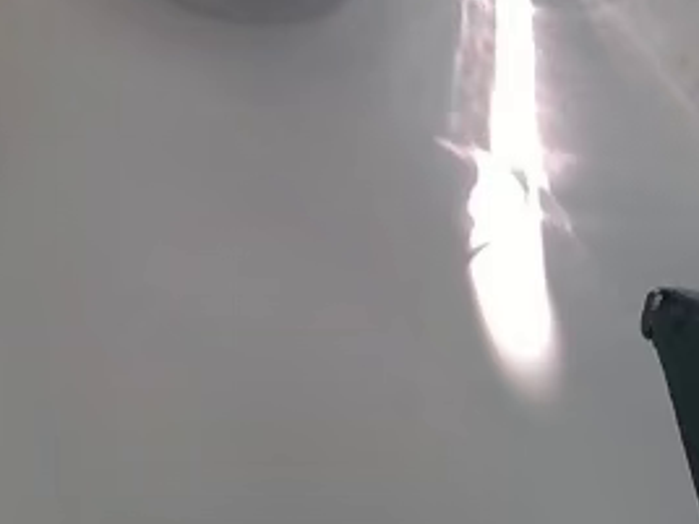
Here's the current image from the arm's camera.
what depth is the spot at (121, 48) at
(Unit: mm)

224

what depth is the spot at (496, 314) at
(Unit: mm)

227

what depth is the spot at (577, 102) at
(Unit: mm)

279

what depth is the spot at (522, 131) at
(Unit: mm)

264

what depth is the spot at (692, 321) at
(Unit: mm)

100

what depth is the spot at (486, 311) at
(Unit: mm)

226

